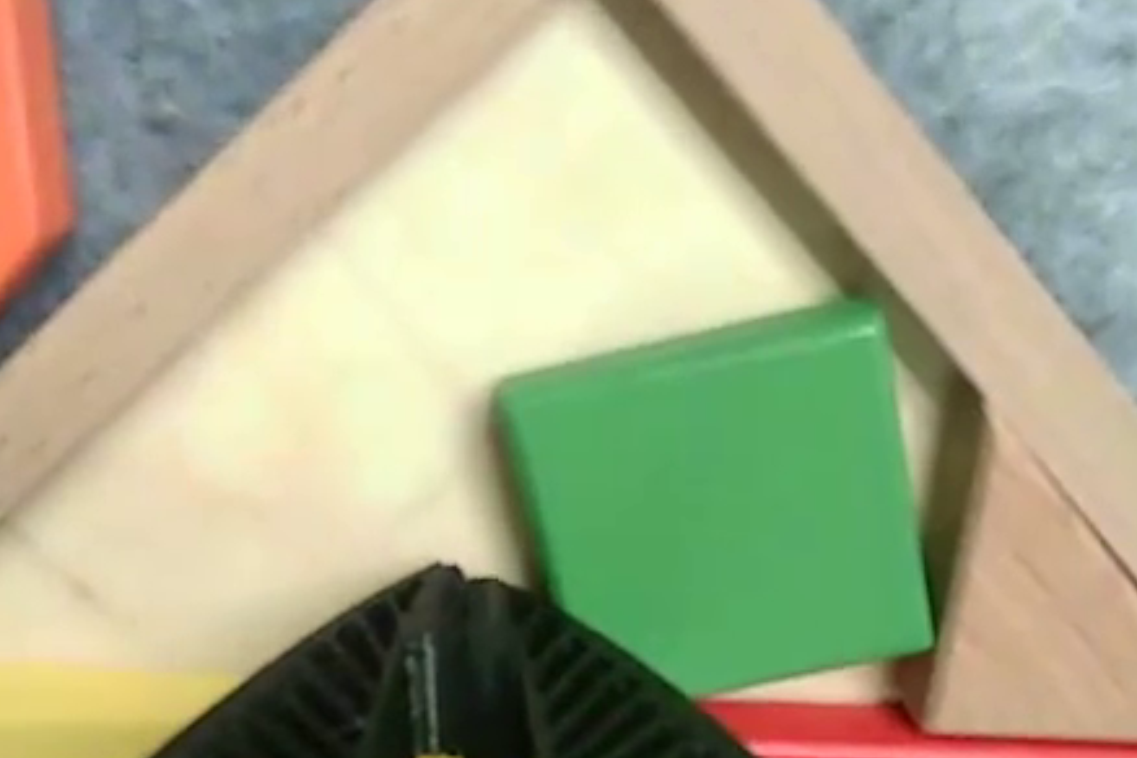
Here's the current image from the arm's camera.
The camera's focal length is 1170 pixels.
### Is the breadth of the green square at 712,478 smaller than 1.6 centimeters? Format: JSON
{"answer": false}

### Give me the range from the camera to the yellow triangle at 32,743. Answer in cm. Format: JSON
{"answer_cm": 11.5}

